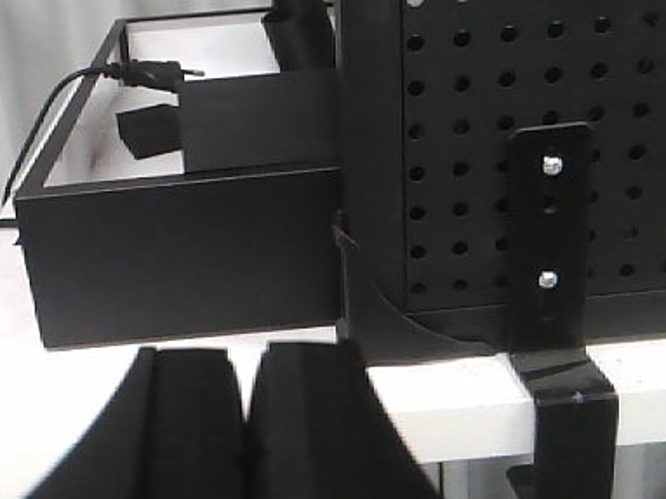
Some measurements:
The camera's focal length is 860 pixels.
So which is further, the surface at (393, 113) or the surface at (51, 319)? the surface at (51, 319)
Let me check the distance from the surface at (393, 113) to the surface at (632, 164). roughly 90 millimetres
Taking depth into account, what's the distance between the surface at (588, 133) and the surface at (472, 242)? roughly 57 millimetres
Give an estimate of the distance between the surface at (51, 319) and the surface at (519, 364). roughly 190 millimetres
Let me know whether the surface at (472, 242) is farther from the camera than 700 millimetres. nope
